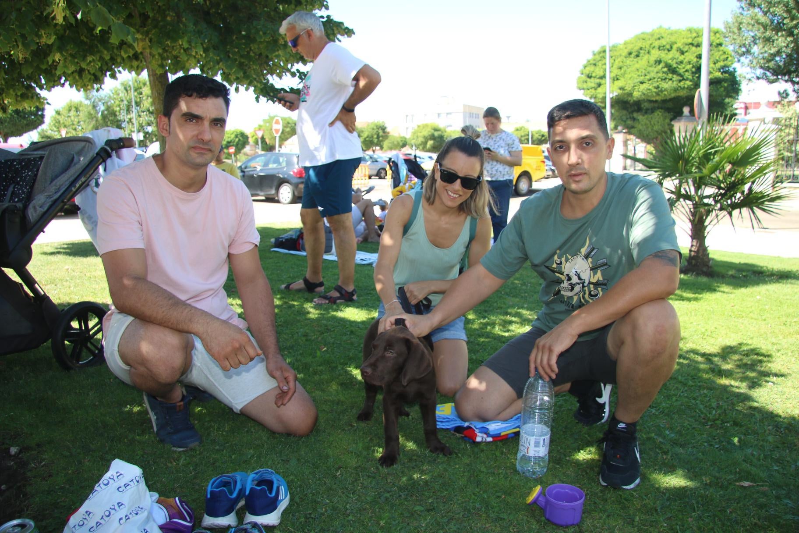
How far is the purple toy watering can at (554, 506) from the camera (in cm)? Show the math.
Edge pixels: (526, 502), (584, 502)
Physical size across the line of sight ~ 24.9 cm
Size in pixels = 584 - 526 = 58 px
Focal length ~ 560 px
Distance = focal length * physical size / size in pixels = 560 * 24.9 / 58 = 240.4 cm
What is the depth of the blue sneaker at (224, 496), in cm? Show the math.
Edge pixels: (228, 474), (219, 528)
Physical size across the line of sight ~ 22.5 cm
Size in pixels = sqrt((228 - 219)**2 + (528 - 474)**2) = 55 px
Distance = focal length * physical size / size in pixels = 560 * 22.5 / 55 = 229.1 cm
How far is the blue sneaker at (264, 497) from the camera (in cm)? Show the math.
Edge pixels: (266, 468), (266, 526)
Physical size across the line of sight ~ 23.9 cm
Size in pixels = 526 - 468 = 58 px
Distance = focal length * physical size / size in pixels = 560 * 23.9 / 58 = 230.8 cm
